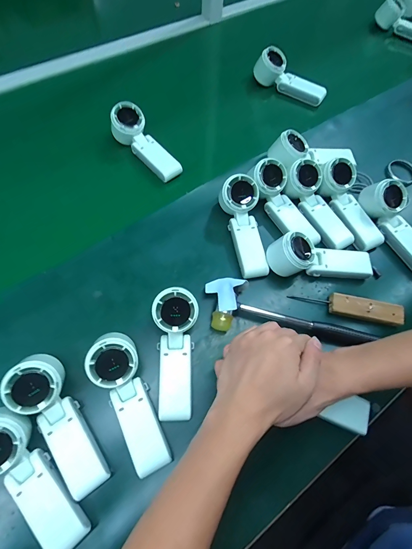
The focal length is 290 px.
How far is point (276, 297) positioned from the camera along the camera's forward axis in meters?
0.45

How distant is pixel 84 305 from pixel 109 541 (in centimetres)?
27.8

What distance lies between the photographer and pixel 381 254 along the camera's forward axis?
49.4 centimetres

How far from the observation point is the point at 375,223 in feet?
1.61

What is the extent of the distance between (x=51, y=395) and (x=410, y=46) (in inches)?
42.05

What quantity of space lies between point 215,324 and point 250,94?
610mm

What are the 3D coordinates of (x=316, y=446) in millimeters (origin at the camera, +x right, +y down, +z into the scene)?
(165, 256, 434)

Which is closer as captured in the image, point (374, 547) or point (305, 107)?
point (374, 547)

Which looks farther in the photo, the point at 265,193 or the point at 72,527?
the point at 265,193

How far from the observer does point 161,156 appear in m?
0.53

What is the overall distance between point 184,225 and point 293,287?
0.20 m

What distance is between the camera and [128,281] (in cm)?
43.4

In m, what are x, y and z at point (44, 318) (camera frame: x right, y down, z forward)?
(-0.228, 0.063, 0.414)

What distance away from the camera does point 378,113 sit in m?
0.62

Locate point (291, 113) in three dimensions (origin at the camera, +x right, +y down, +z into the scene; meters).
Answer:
(0.198, -0.371, 0.674)

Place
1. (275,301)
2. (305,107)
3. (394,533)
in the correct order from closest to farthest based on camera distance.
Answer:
(394,533) < (275,301) < (305,107)

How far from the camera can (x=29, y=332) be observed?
1.323ft

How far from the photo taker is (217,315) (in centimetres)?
41.0

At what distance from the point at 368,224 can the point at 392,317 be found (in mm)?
160

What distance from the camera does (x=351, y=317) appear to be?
0.43 meters

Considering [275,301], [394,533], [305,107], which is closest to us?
[394,533]

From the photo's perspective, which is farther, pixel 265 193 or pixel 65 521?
pixel 265 193

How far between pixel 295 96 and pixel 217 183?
31.1 cm
